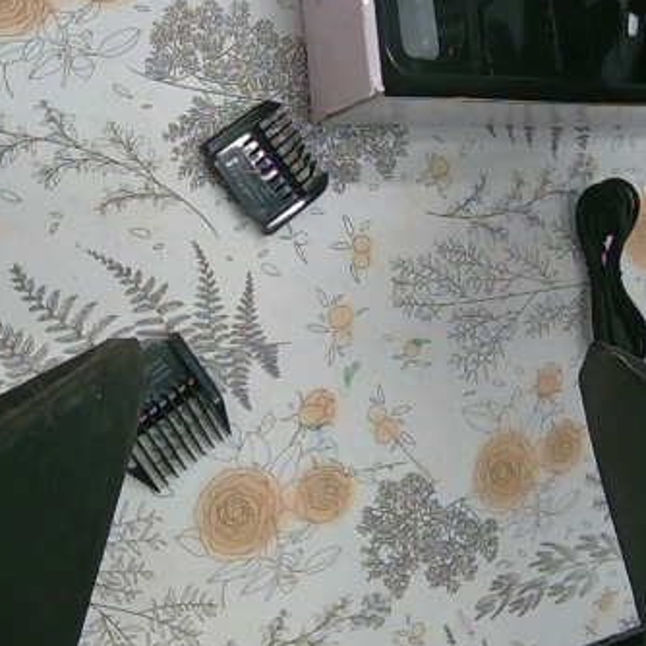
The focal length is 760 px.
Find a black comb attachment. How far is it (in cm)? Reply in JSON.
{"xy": [258, 155], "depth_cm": 33.5}
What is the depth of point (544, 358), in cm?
42.0
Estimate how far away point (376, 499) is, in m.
0.366
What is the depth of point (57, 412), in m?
0.109
